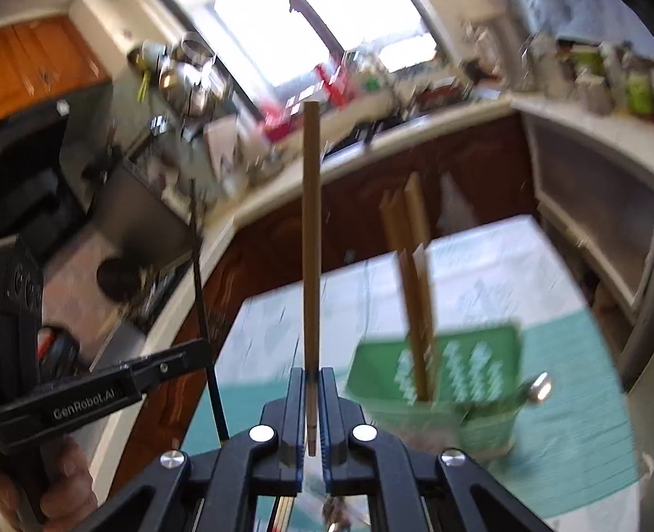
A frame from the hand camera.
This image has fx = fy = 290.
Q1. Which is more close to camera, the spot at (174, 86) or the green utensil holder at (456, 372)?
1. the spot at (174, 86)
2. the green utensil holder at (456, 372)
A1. 2

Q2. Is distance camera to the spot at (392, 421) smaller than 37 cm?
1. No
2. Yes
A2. 2

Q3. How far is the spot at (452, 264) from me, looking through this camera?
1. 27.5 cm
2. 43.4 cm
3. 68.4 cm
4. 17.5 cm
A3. 2

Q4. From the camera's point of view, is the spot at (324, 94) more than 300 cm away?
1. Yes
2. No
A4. 2

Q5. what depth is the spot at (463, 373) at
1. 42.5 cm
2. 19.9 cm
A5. 2

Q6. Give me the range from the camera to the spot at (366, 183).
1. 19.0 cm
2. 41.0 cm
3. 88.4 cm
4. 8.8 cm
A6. 3

